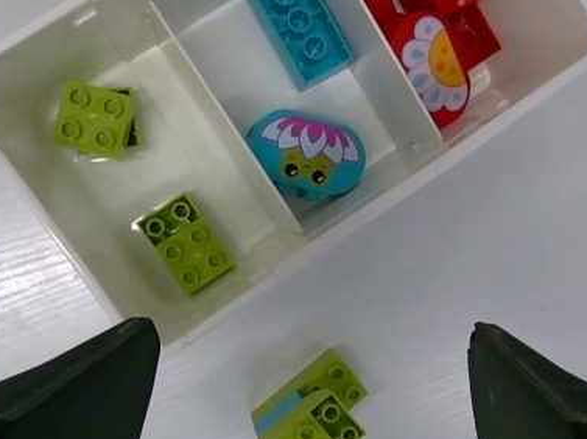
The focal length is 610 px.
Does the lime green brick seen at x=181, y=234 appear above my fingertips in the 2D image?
yes

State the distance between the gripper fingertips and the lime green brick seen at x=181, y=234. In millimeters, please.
197

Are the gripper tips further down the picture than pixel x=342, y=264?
yes

